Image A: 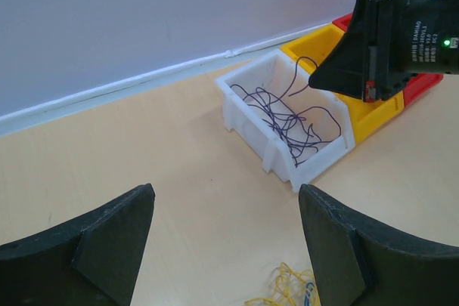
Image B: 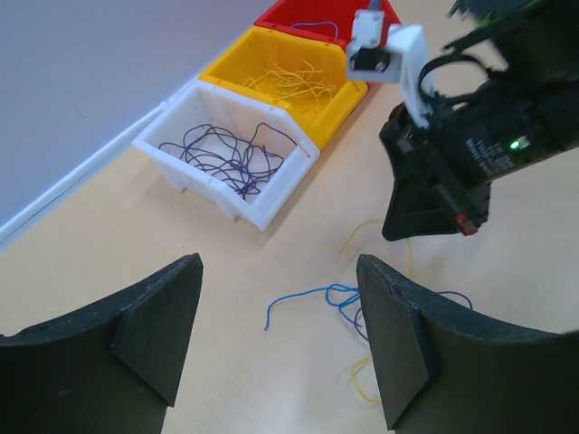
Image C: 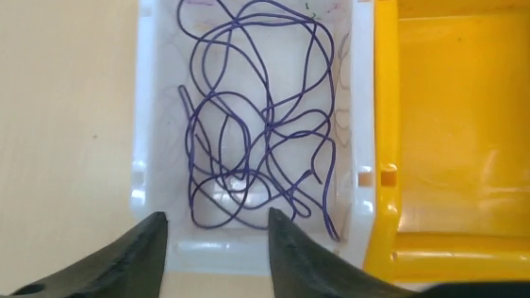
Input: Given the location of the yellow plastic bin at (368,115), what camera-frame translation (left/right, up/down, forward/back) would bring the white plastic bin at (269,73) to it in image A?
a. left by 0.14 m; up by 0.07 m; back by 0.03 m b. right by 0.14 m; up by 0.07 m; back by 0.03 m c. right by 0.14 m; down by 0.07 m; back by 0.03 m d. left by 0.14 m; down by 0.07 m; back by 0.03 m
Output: c. right by 0.14 m; down by 0.07 m; back by 0.03 m
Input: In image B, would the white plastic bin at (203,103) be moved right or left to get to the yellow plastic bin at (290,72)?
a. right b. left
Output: a. right
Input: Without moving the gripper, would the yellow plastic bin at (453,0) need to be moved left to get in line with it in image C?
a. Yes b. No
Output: a. Yes
